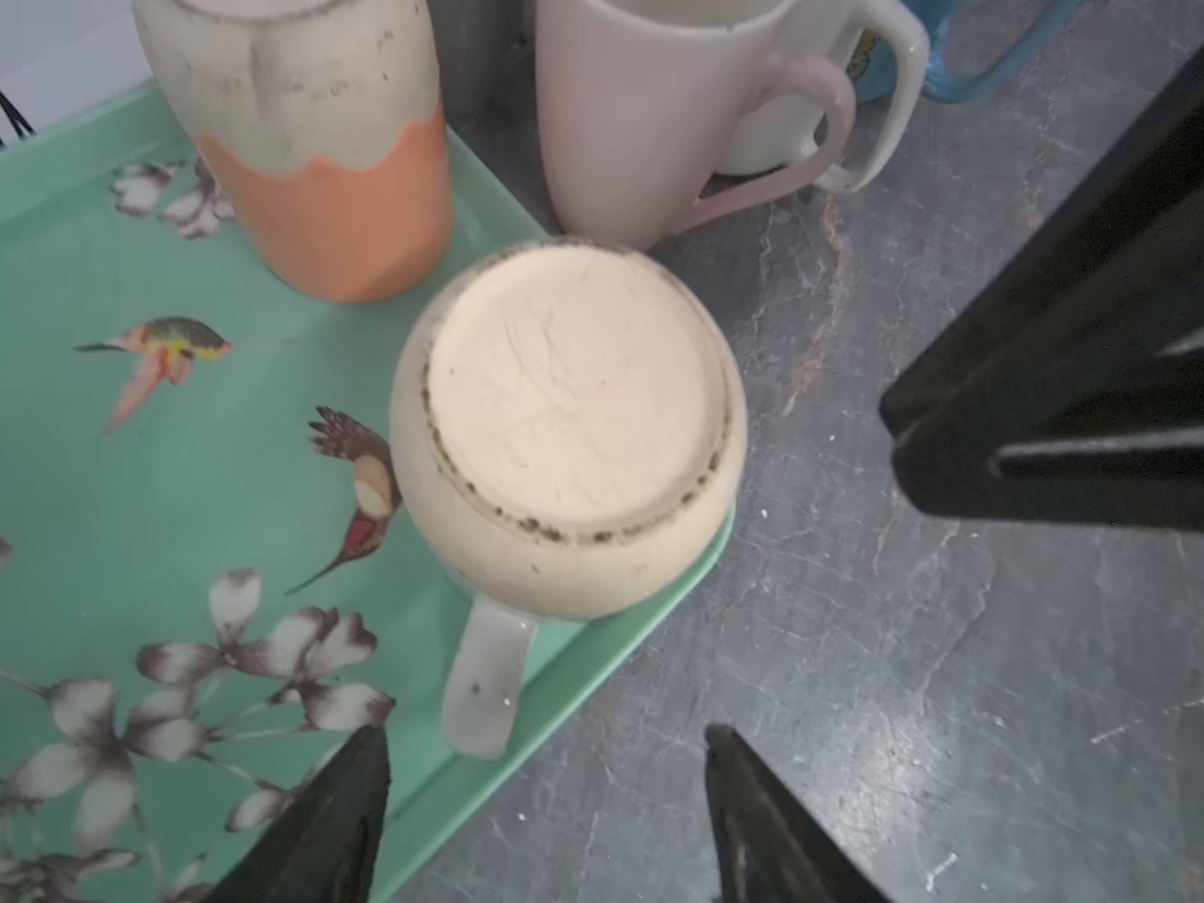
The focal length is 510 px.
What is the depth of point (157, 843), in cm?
15.4
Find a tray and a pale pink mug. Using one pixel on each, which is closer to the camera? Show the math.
Tray: at (64, 469), depth ≈ 18.6 cm
Pale pink mug: at (649, 118), depth ≈ 16.1 cm
Comparison: 16.1 < 18.6
Answer: pale pink mug
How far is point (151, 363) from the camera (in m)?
0.202
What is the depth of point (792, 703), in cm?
18.4
